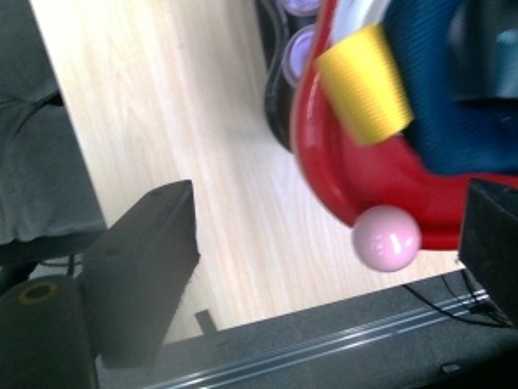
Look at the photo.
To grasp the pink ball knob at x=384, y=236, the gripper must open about 0.03 metres.
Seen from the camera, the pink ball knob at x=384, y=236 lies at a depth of 0.17 metres.
